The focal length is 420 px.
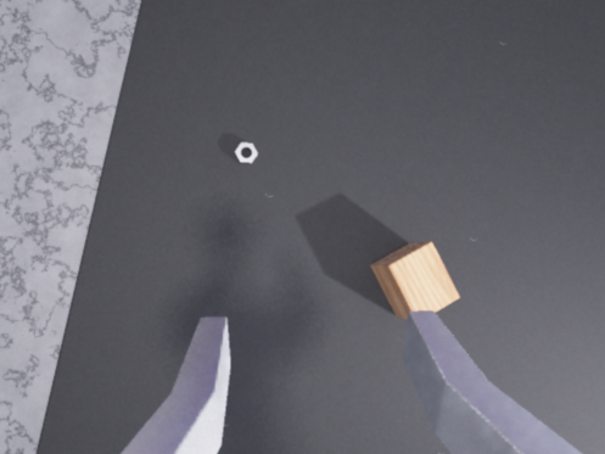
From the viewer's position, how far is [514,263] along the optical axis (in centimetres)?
40.5

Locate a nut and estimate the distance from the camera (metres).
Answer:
(246,147), 0.361 metres

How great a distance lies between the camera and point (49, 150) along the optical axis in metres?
0.934

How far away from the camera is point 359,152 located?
38.5 centimetres

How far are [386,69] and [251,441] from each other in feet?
1.140

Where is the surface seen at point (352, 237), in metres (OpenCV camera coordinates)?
(0.044, 0.010, 0.377)

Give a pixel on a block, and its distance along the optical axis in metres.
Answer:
(415, 279), 0.341 metres

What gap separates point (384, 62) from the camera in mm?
396

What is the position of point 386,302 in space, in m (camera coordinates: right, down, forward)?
(0.075, 0.067, 0.379)

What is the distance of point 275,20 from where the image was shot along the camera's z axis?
14.93 inches

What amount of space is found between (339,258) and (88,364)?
222 mm

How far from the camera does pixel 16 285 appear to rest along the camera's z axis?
90.0cm

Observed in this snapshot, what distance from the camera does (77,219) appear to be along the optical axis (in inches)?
36.76

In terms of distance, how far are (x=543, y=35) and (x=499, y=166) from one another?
142 mm

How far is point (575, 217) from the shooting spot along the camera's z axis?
0.421 metres
